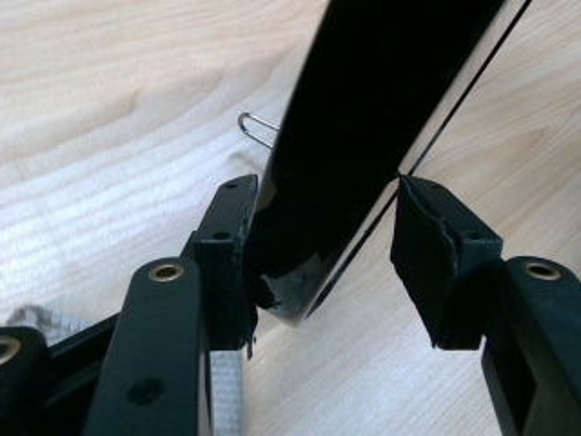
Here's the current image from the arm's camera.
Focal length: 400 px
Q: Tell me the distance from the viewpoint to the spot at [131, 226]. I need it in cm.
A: roughly 17cm
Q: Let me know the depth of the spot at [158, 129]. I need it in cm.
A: roughly 20cm
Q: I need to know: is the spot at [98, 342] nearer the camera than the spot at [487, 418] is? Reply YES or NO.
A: YES
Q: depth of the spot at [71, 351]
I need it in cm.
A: roughly 7cm
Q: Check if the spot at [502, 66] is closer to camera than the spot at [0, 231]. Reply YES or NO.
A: NO
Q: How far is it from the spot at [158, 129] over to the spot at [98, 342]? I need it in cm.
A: roughly 15cm
